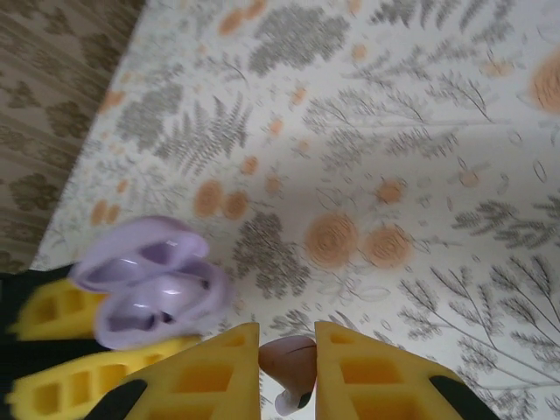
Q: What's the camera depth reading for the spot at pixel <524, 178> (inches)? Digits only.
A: 7.5
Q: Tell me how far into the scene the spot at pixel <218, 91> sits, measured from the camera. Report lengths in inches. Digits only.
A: 15.4
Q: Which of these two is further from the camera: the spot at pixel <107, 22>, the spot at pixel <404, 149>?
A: spot at pixel <107, 22>
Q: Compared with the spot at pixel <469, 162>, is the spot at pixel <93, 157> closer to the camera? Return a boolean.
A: False
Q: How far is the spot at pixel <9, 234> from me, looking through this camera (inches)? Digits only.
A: 22.5
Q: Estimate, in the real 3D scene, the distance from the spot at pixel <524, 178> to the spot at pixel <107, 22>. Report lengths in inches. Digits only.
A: 28.6
